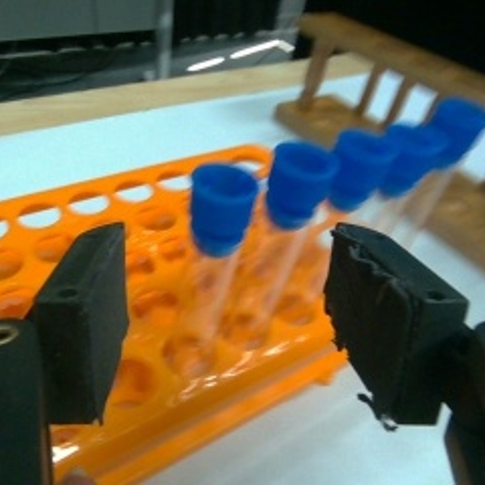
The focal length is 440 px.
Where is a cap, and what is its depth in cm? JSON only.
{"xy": [306, 166], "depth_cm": 11.0}
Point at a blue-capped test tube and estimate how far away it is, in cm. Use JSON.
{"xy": [225, 186], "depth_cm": 10.5}
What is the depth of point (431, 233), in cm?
28.4
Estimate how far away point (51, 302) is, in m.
0.07
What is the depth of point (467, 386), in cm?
7.0
